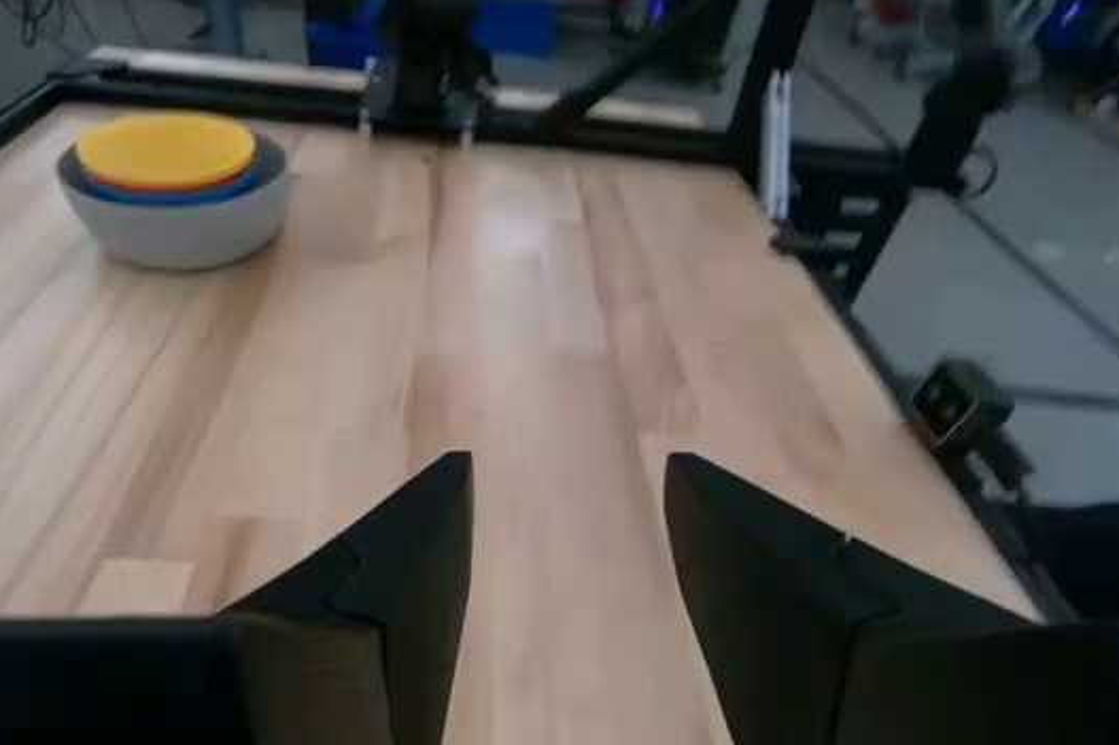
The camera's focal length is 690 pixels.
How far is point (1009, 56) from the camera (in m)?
0.677
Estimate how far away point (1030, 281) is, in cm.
254.9
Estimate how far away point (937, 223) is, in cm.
284.1
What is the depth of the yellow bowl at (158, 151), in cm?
47.3
